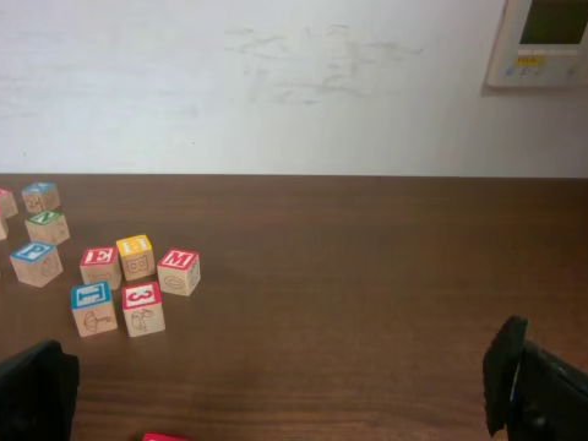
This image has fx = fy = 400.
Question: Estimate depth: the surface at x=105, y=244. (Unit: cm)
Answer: 43.7

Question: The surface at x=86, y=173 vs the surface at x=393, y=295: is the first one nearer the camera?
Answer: No.

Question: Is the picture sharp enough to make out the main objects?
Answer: Yes, it's fairly clear

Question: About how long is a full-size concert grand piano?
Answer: A concert grand piano is about 2.7 metres long.

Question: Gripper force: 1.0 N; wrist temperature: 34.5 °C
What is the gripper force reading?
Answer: 1.0 N

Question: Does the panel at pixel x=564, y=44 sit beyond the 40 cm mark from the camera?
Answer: Yes.

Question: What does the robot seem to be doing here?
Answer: Picking up or arranging small blocks

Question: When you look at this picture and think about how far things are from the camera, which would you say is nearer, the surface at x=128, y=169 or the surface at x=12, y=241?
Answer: surface at x=12, y=241

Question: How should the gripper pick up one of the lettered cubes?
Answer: Close the fingers gently on two opposite flat sides and lift it straight up.

